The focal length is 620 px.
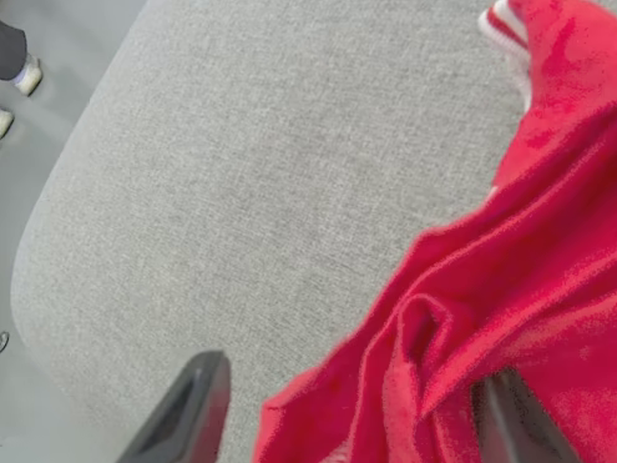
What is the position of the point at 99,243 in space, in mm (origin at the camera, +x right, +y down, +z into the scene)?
(-124, 8, 368)

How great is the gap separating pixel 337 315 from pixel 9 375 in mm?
1600

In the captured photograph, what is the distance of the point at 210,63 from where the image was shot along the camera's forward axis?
35.7 cm

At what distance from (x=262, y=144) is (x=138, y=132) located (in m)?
0.133

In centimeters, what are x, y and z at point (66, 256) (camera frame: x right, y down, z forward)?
(-15.5, 1.7, 39.6)

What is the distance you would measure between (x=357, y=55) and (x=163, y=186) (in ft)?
0.431

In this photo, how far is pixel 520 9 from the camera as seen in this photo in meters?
0.144

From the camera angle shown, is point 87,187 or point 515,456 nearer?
point 515,456

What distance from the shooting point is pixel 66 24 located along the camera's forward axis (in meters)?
1.972

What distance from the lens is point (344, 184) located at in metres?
0.235

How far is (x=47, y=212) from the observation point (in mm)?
449

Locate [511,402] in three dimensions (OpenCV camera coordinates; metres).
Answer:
(0.031, 0.026, 0.089)

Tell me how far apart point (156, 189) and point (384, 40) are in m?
0.153

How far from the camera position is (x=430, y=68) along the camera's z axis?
22.8cm

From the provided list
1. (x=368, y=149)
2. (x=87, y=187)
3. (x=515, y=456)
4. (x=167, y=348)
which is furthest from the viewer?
(x=87, y=187)

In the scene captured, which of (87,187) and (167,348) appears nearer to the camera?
(167,348)

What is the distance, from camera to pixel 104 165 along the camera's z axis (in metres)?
0.405

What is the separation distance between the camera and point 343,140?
0.246 m

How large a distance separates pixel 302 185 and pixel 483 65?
0.083 m

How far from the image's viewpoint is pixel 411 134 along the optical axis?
8.70 inches

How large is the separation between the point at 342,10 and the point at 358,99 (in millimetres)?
57

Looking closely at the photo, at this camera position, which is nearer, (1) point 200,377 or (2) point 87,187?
(1) point 200,377

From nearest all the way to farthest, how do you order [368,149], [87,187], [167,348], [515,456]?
[515,456]
[368,149]
[167,348]
[87,187]
